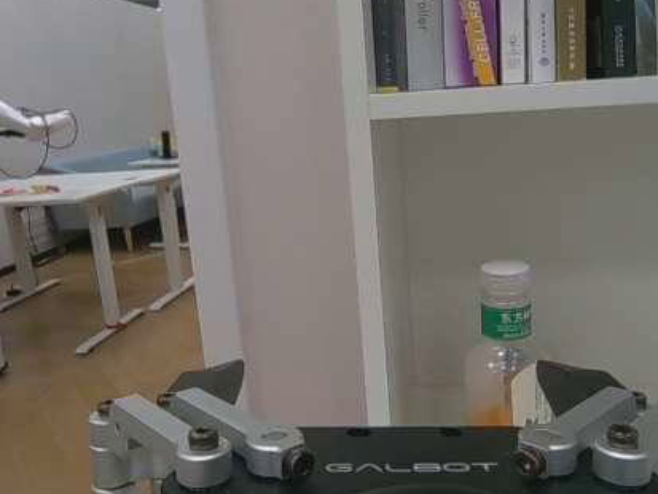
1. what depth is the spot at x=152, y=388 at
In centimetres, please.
approx. 245.2 cm
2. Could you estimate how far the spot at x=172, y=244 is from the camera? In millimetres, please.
approx. 3718 mm
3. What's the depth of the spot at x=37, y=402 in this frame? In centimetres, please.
approx. 246.4 cm
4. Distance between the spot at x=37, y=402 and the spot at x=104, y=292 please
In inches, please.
approx. 29.3 in
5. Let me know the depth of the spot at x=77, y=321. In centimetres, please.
approx. 331.0 cm
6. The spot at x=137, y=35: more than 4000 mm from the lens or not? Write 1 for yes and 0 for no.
1
